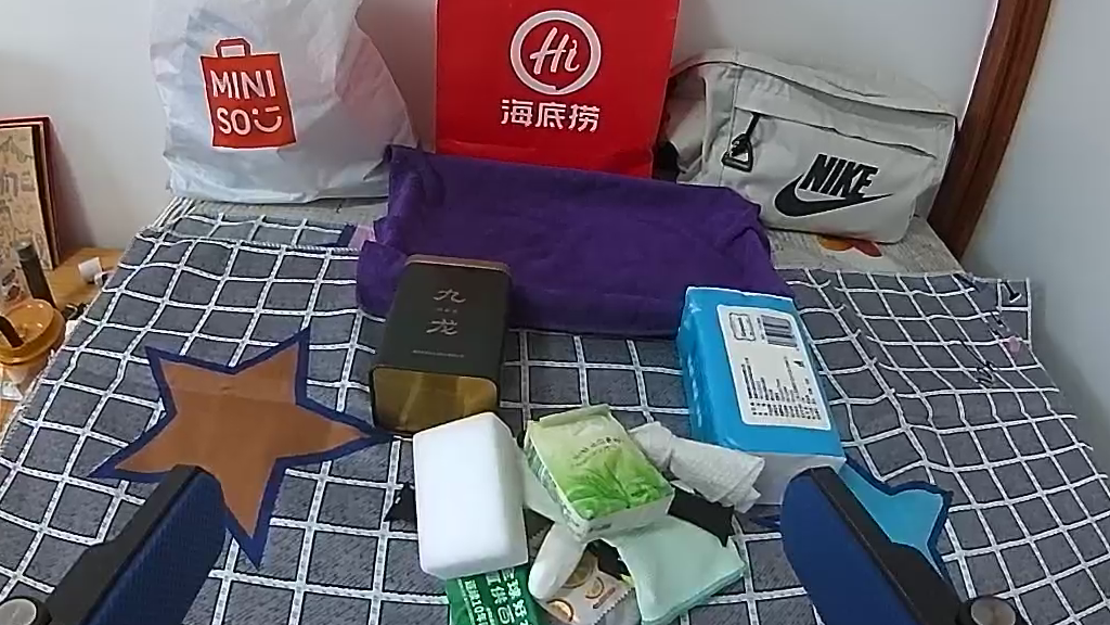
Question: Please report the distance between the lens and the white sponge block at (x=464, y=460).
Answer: 13.3 in or so.

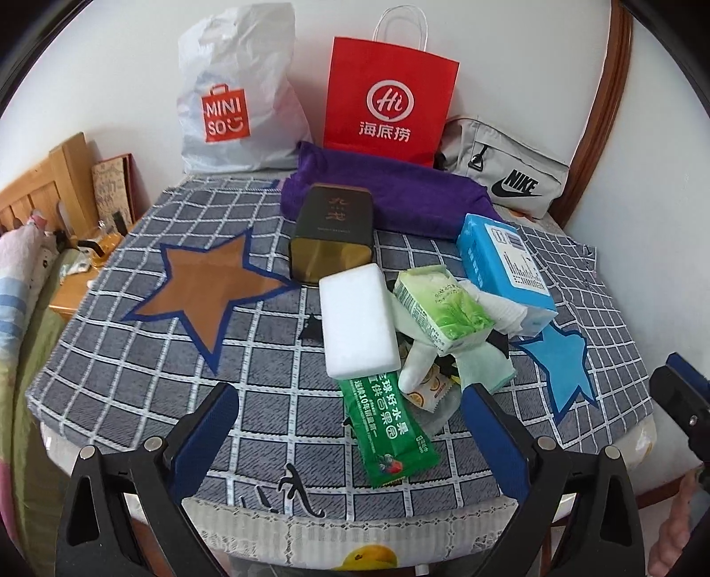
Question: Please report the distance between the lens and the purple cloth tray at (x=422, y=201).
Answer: 17.2 in or so.

